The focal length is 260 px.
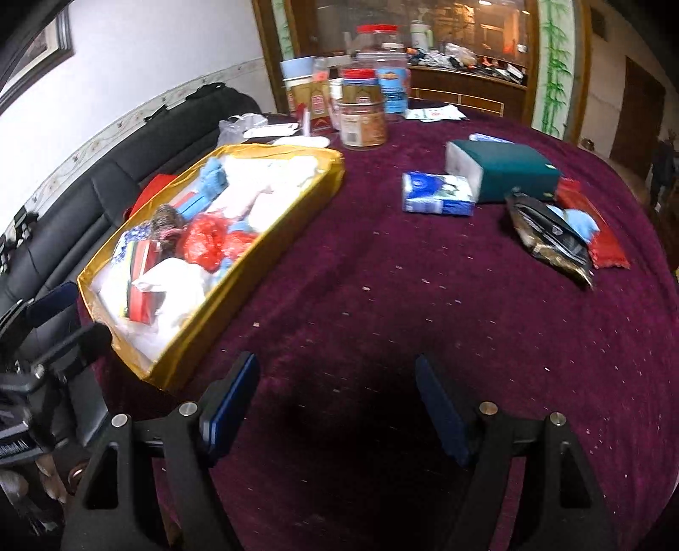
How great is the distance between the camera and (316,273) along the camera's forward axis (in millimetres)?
228

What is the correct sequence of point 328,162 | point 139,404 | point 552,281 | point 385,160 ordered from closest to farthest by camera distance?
point 139,404 → point 552,281 → point 328,162 → point 385,160

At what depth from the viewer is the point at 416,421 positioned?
0.143m

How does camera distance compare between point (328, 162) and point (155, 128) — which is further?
point (155, 128)

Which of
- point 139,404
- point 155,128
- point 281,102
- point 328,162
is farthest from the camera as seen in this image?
point 281,102

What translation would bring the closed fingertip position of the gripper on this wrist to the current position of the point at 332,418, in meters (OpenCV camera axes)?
(-0.005, 0.049, 0.022)

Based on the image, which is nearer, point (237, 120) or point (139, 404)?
point (139, 404)

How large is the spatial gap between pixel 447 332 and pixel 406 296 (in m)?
0.045

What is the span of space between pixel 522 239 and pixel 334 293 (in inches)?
7.64

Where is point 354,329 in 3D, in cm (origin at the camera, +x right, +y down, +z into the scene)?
(1.2, 3.3, 19.0)

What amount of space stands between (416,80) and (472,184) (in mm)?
1049

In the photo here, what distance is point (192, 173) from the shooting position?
0.329 meters

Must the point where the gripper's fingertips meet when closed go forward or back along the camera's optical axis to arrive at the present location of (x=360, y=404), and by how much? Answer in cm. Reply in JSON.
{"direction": "forward", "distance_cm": 2.6}

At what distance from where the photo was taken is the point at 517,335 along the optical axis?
0.545 ft

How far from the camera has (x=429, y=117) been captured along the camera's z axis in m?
0.471

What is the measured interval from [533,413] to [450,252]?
6.26 inches

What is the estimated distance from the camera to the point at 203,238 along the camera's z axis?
227 mm

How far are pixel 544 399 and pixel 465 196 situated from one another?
0.206 meters

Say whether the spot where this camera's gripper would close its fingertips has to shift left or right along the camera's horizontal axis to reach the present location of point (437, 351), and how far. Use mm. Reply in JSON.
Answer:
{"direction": "right", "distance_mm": 68}

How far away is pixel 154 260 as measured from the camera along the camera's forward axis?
206 mm

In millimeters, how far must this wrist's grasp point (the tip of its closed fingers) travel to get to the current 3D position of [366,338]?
58

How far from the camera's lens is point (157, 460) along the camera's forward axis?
0.129 metres

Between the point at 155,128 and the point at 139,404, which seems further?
the point at 155,128

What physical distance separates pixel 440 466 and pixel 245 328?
0.576ft

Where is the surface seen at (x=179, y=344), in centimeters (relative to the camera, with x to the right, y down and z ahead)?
(-11.3, 4.3, 15.8)

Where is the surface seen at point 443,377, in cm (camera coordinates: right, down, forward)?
(3.9, 3.5, 8.8)

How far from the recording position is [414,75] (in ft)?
2.837
